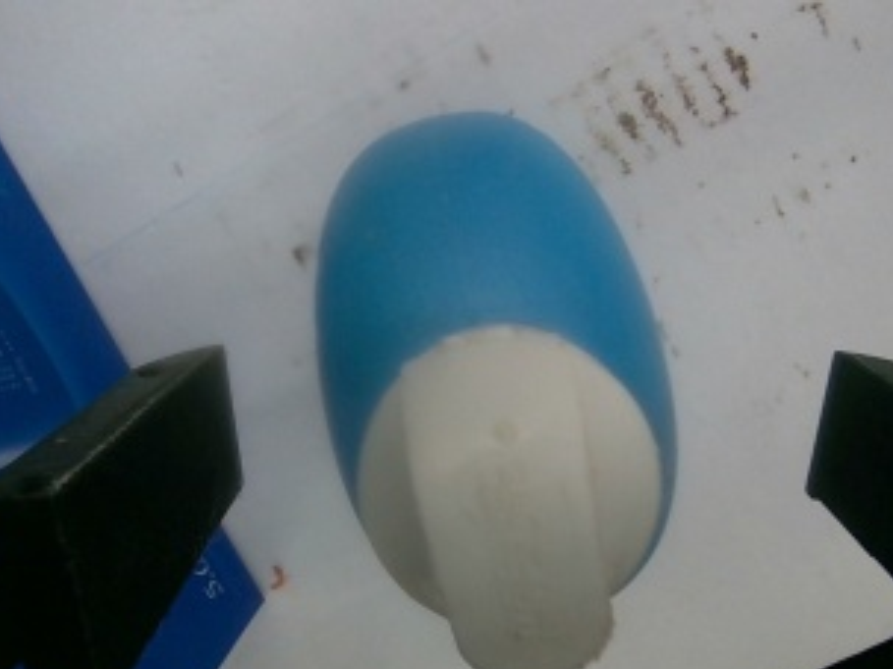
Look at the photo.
[request] Can you estimate how wide the white cap actually is (cm)? No need to be exact. Spell it out.
[reply] three centimetres
[request] Distance of the white cap from the lens (cm)? No need to be exact. Spell it out.
[reply] six centimetres
